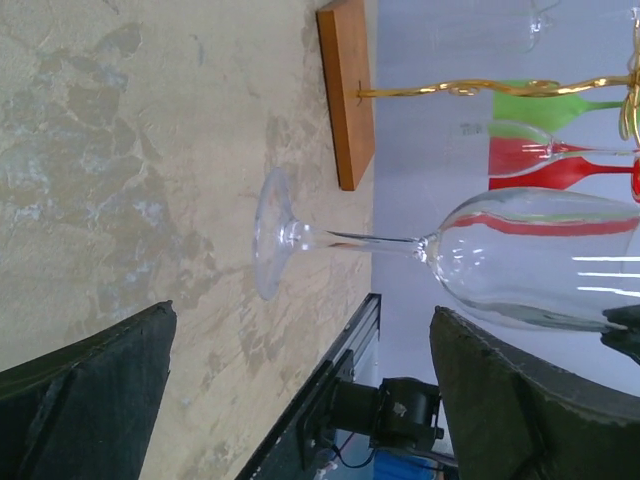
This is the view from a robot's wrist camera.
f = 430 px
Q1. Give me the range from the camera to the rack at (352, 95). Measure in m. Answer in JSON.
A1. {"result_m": 0.515}

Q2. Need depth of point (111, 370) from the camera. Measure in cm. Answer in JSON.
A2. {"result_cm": 10.1}

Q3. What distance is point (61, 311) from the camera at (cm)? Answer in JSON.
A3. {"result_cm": 19.5}

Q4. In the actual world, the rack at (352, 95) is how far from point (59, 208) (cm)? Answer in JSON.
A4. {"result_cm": 39.3}

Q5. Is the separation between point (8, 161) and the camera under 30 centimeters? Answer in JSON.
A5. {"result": true}

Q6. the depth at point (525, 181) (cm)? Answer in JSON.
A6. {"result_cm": 49.8}

